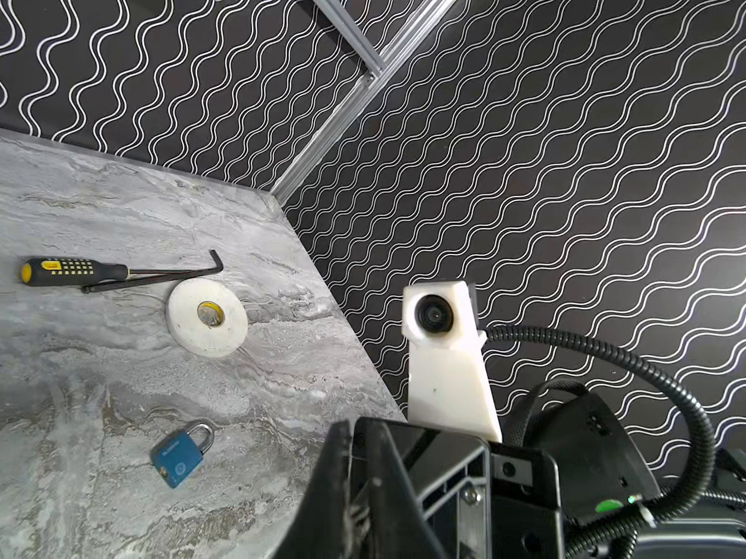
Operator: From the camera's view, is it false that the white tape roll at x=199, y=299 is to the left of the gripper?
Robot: No.
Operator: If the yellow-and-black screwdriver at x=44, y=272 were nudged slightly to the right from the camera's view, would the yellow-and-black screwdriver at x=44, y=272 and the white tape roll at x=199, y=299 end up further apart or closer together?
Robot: Closer together.
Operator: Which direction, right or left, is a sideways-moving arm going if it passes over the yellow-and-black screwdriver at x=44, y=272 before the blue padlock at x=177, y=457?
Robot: Right.
